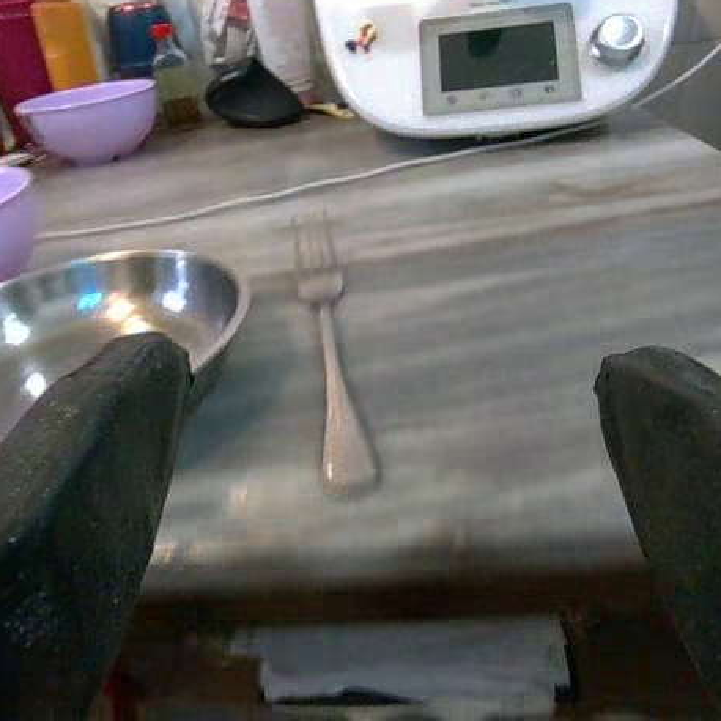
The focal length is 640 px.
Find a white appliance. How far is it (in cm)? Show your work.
Location: (531, 48)
Endpoints: (325, 51), (666, 51)
Size in the image = 666 - 325 = 341 px
Real size: about 25.5 cm
Distance from the camera = focal length * real size / size in the image = 640 * 25.5 / 341 = 47.9 cm
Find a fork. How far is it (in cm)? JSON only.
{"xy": [350, 473], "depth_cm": 20.3}
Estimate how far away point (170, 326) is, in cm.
27.9
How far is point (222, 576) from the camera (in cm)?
18.6
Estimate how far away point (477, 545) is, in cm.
17.8
